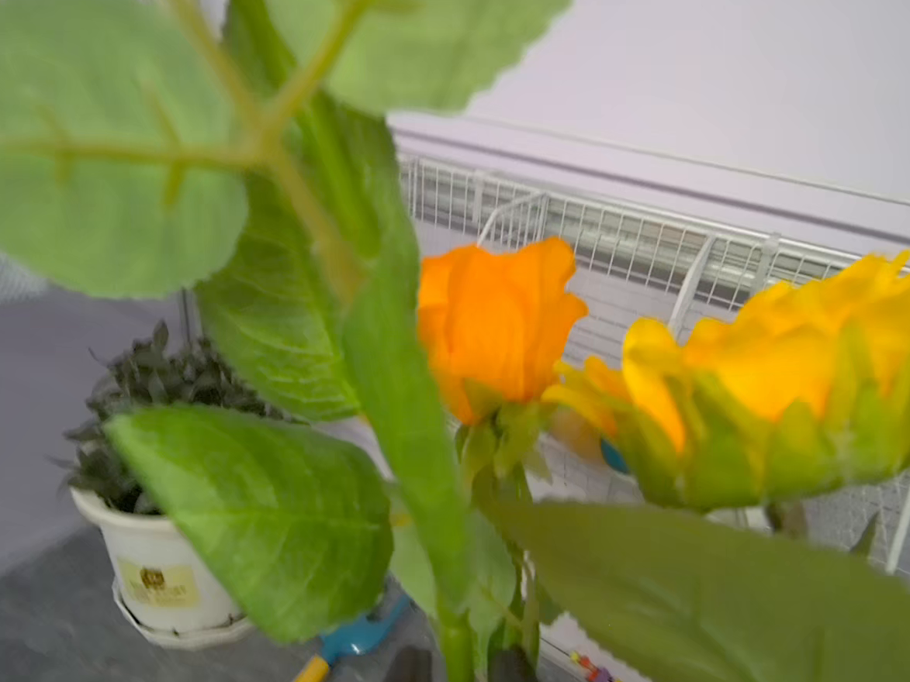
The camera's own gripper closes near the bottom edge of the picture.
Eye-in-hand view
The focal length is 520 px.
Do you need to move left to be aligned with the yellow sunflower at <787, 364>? no
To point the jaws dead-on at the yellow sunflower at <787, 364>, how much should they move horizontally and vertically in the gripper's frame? It's 6 cm to the right and 5 cm up.
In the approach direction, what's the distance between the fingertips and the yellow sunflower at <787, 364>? Looks like 3 cm.
